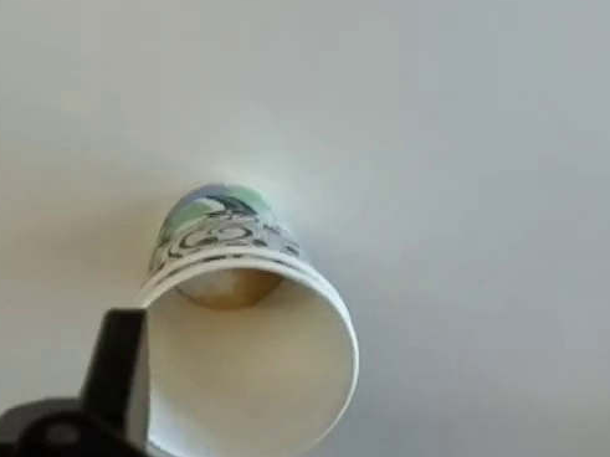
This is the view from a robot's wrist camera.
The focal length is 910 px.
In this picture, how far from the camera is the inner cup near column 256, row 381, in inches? I'd estimate 16.7 inches.
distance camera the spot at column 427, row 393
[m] 0.499 metres, roughly.
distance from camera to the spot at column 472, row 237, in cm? 46.5 centimetres from the camera.
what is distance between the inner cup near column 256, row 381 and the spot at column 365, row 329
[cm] Straight line: 8.0 centimetres.
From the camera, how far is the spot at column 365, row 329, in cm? I'd estimate 47.9 centimetres.
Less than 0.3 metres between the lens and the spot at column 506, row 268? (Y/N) N
